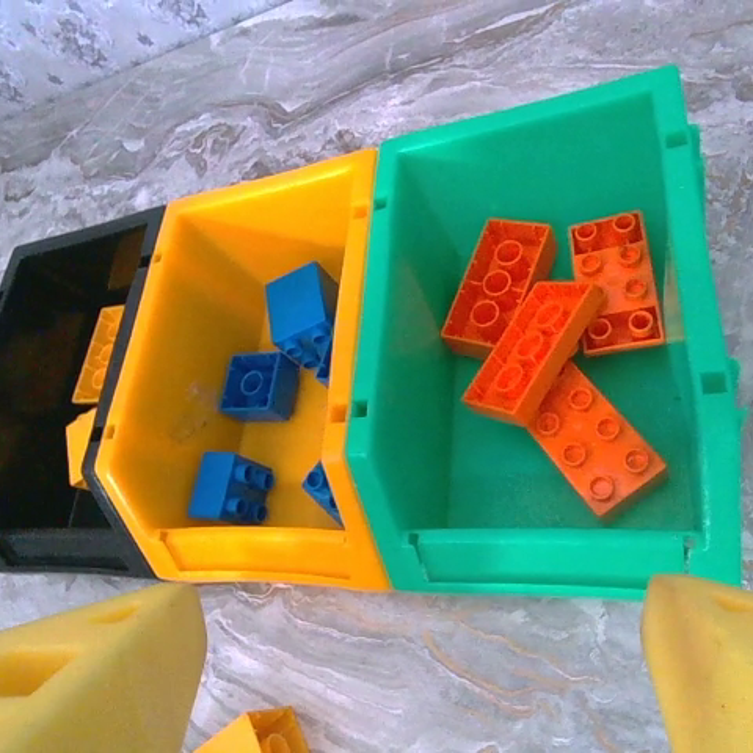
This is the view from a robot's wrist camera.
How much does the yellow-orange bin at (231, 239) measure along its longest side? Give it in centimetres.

I'd guess 18.2 cm.

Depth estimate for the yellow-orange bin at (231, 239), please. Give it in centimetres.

Roughly 31.6 cm from the viewpoint.

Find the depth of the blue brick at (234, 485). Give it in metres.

Approximately 0.285 m.

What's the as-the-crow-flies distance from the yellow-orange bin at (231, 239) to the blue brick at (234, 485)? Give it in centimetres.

Close to 12.6 cm.

